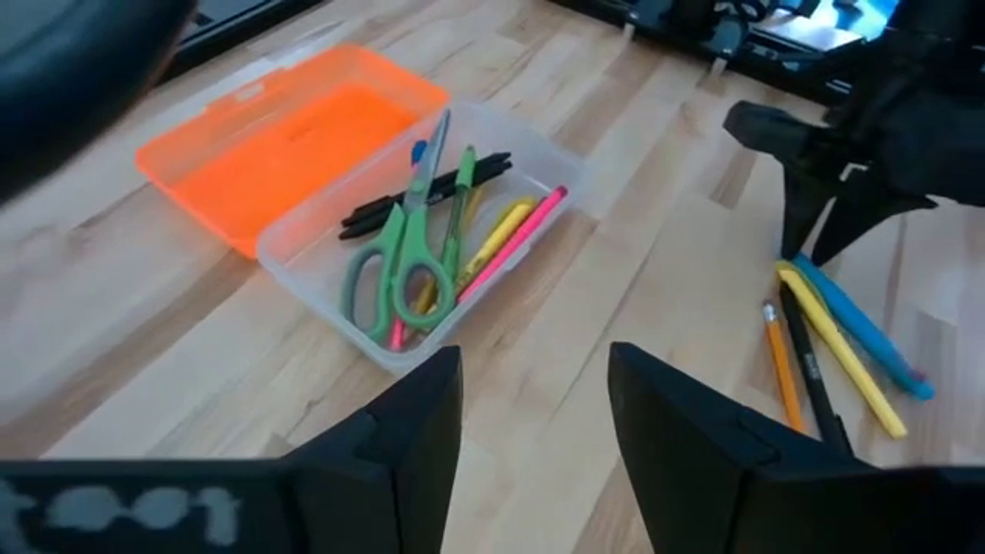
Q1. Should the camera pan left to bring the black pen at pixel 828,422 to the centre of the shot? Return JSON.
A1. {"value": "no"}

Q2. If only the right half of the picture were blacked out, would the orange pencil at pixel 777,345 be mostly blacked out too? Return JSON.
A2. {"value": "yes"}

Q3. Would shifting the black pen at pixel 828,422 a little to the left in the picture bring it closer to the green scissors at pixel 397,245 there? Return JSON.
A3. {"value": "yes"}

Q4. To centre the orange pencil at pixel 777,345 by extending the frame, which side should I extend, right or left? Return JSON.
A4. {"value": "right"}

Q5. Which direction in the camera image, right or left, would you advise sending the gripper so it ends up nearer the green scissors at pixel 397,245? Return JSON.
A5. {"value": "left"}

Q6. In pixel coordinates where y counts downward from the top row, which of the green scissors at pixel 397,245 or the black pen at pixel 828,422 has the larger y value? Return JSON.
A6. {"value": "the black pen"}

